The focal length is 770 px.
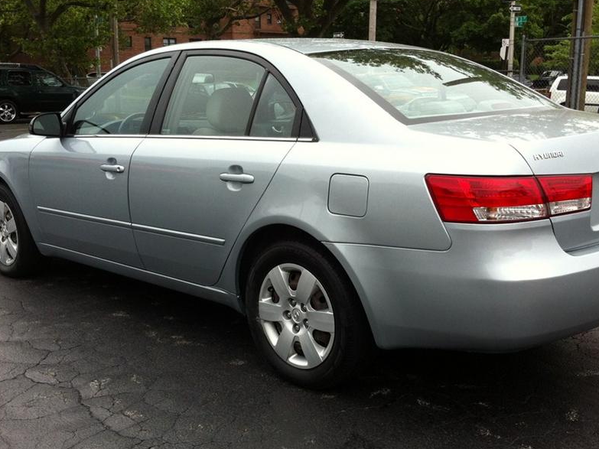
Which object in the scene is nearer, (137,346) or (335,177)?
(335,177)

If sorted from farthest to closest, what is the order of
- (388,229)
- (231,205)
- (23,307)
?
(23,307), (231,205), (388,229)

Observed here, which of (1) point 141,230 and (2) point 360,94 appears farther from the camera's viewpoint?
(1) point 141,230

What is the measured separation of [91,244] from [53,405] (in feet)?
4.47

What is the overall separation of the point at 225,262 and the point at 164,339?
0.79 m

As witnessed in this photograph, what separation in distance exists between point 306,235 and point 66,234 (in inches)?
80.3

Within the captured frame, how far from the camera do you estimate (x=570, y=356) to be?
393 centimetres

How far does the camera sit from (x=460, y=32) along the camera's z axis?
140 ft

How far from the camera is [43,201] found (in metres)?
4.90

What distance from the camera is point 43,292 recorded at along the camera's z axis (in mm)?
5168

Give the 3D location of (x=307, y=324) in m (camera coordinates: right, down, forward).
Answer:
(0.04, 0.44, 3.42)

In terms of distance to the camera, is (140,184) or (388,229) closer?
(388,229)

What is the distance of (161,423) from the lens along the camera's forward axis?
3.25 metres

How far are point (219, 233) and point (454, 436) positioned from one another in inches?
56.4

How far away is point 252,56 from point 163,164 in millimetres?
721

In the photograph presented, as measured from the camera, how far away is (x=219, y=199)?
12.1 ft

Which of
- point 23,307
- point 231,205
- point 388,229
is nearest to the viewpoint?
point 388,229

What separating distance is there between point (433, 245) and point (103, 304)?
270 centimetres

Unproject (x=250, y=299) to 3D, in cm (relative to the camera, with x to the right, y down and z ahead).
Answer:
(-23, 36, 367)

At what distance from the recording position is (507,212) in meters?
2.84

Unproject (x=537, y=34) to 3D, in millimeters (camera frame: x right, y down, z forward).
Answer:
(13503, -10769, 43424)

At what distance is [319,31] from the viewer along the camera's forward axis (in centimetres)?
1763

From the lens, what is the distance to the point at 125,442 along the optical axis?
3.09m
